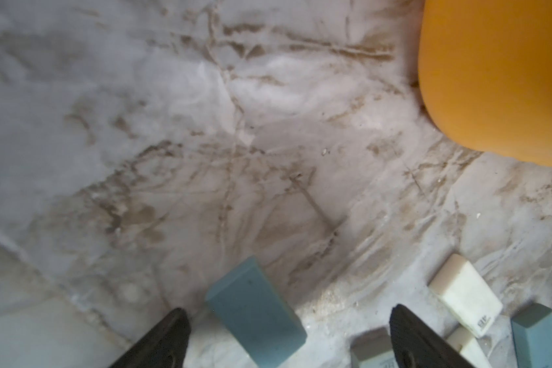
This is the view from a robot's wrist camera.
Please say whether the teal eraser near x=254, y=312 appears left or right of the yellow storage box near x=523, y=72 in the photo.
left

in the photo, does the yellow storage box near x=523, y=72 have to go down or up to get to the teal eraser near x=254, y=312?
down

